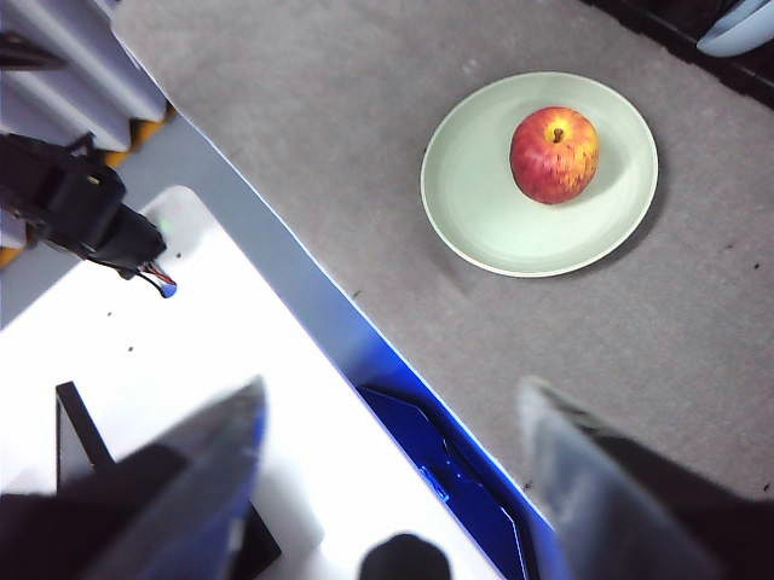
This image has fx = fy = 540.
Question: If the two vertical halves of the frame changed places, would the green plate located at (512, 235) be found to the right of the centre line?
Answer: no

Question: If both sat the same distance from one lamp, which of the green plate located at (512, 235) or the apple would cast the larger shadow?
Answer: the green plate

